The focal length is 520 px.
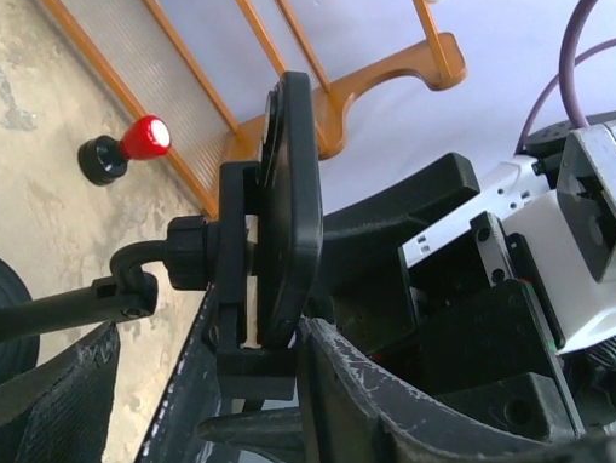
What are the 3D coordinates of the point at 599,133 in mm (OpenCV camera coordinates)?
(95, -32, 184)

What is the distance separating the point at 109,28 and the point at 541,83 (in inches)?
22.29

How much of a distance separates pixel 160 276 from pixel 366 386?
1.354ft

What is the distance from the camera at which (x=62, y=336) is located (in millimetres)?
355

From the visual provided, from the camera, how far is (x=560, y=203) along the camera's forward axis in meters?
0.214

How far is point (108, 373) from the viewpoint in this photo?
4.90 inches

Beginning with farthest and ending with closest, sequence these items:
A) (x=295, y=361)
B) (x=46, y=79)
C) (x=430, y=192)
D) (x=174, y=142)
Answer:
(x=174, y=142), (x=46, y=79), (x=430, y=192), (x=295, y=361)

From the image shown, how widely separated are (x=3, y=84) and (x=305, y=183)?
1.159 ft

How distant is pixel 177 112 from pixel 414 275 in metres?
0.426

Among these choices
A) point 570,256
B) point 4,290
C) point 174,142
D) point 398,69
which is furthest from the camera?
point 398,69

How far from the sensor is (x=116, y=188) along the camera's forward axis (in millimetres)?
463

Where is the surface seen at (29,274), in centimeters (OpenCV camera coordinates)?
(-19.6, 3.0, 34.3)

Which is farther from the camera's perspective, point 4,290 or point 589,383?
point 4,290

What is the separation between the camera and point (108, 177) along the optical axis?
437 mm

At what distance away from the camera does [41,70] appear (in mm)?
416

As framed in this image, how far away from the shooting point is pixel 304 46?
2.042 feet

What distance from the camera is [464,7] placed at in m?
0.702

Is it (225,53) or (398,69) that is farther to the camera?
(225,53)

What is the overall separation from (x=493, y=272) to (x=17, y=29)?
408 mm

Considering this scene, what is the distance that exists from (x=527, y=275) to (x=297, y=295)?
4.98 inches

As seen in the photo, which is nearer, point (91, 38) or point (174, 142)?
point (91, 38)

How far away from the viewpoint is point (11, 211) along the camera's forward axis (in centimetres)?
34.5

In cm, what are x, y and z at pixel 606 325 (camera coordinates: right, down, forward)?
(10.5, 3.4, 19.8)
